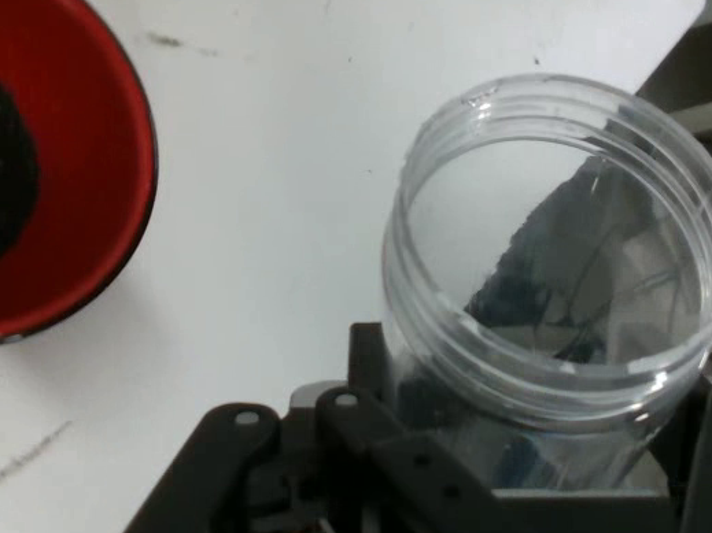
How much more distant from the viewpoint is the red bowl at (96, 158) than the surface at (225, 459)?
approx. 23.5 centimeters
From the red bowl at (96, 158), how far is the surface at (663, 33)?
approx. 56.6 centimeters
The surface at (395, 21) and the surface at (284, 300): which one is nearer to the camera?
the surface at (284, 300)
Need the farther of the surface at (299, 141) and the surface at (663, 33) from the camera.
the surface at (663, 33)
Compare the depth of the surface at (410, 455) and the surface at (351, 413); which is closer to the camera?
the surface at (410, 455)
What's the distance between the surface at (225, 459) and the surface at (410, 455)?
approx. 2.9 centimeters
